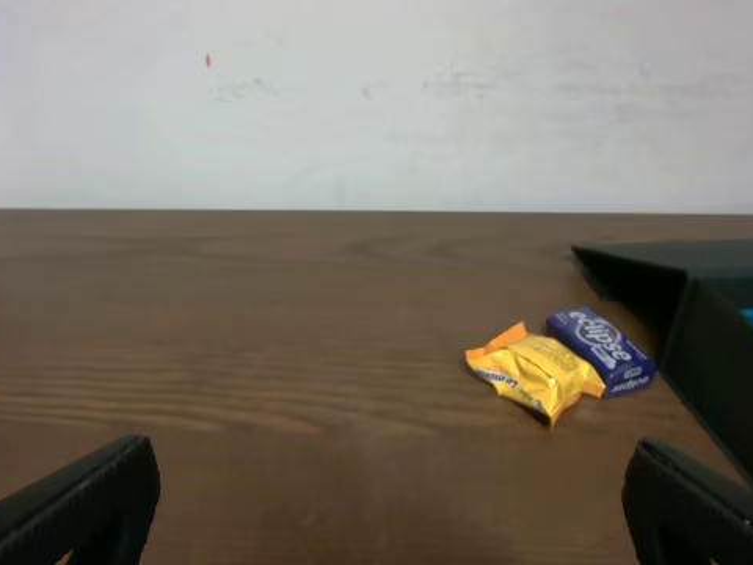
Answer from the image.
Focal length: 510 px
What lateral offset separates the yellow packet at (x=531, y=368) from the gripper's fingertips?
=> right 9 cm
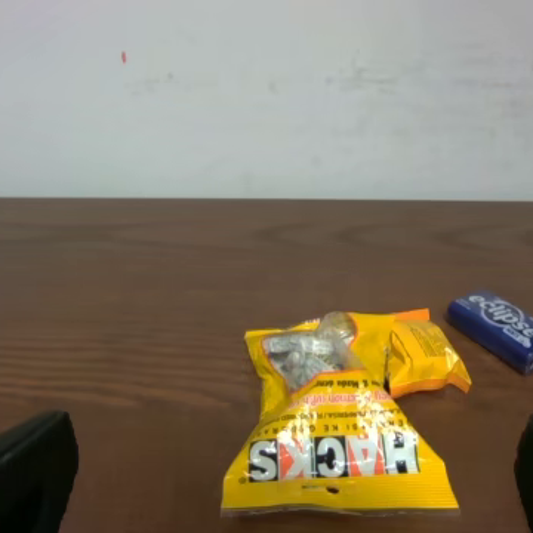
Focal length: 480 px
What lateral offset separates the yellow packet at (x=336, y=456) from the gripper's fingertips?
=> right 2 cm
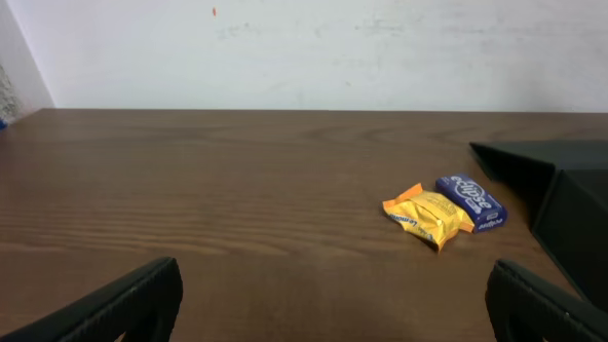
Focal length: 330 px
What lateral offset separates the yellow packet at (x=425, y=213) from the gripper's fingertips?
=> right 9 cm
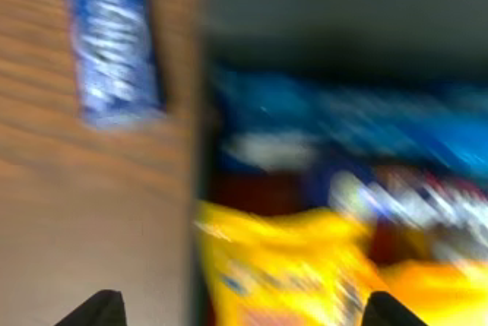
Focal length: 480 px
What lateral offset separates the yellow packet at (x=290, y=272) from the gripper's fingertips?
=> right 2 cm
